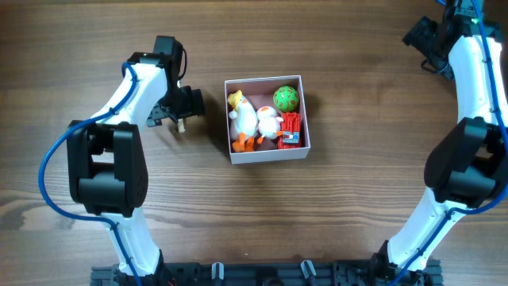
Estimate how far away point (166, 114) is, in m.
0.822
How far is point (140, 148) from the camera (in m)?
0.509
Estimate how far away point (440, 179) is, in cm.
51.9
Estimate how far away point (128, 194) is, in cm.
49.9
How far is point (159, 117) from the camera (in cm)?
82.0
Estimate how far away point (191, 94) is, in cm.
83.6
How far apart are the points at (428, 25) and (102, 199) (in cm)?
72.2
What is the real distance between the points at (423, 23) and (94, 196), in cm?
74.2
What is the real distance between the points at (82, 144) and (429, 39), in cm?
70.7
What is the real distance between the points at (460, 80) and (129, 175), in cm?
52.2
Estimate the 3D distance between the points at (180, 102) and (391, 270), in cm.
54.7
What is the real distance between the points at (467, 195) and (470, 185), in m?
0.022
